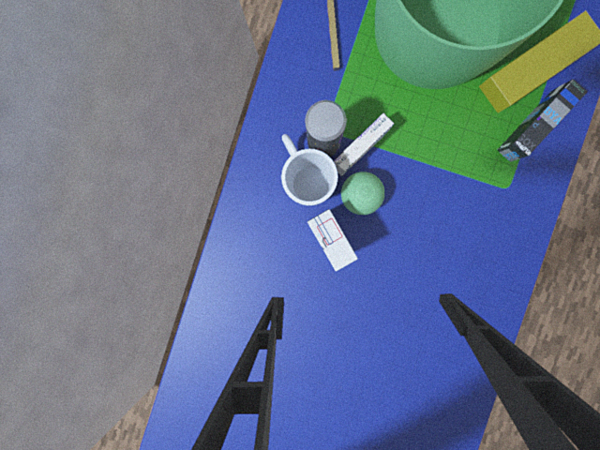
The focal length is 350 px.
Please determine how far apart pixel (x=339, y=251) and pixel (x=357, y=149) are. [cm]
16.1 centimeters
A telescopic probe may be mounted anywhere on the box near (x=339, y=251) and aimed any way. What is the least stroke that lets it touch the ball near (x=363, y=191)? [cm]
2.8 centimeters
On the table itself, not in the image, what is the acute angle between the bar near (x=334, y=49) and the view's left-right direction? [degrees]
85 degrees
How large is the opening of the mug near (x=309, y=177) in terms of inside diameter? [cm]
6.8 centimeters
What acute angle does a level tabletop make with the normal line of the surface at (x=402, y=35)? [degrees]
1 degree
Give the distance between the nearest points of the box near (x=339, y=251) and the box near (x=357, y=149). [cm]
6.3 centimeters
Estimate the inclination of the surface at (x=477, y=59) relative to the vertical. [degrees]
1 degree
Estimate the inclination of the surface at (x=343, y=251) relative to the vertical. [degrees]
90 degrees
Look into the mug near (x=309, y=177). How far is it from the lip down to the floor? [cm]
9.8 centimeters
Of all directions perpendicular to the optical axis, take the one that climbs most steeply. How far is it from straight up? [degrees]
87 degrees
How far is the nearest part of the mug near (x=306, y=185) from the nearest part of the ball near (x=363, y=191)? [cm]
1.4 centimeters
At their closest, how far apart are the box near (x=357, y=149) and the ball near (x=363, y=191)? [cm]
1.1 centimeters
